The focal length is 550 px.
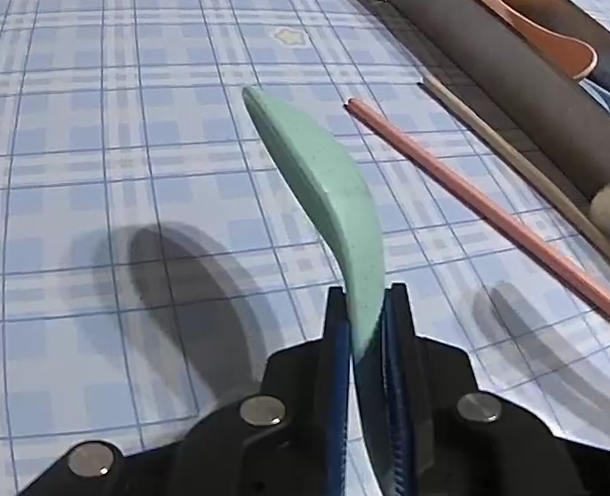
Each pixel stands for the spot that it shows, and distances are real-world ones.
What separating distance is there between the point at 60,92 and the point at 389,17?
0.625 feet

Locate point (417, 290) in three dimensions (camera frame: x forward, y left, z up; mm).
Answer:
(179, -37, -14)

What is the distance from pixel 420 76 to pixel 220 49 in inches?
3.97

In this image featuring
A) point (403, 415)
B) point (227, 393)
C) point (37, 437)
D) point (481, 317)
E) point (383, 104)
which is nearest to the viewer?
point (403, 415)

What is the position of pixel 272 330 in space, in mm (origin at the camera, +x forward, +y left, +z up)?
(159, 10, -24)

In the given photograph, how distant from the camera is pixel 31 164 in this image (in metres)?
0.175

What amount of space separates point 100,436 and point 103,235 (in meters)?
0.065

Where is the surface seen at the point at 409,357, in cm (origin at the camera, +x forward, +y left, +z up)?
(9.5, -1.8, -2.0)

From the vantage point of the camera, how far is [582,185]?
0.228 meters

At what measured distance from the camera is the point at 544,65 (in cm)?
22.2

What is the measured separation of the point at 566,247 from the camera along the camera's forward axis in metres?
0.206

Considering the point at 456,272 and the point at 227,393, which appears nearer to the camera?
the point at 227,393

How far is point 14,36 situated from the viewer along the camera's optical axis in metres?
0.215

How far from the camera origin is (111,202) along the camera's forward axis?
0.570 ft

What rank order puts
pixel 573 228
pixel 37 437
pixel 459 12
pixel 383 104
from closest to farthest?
pixel 37 437, pixel 573 228, pixel 383 104, pixel 459 12

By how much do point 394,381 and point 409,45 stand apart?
232mm

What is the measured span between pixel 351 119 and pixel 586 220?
11.1 cm

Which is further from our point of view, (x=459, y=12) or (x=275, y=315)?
(x=459, y=12)

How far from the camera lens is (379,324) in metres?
0.114

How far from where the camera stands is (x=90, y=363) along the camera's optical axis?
14.0 centimetres

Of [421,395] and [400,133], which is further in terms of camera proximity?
[400,133]

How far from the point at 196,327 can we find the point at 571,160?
0.182 m

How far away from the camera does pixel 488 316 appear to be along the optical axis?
0.177m
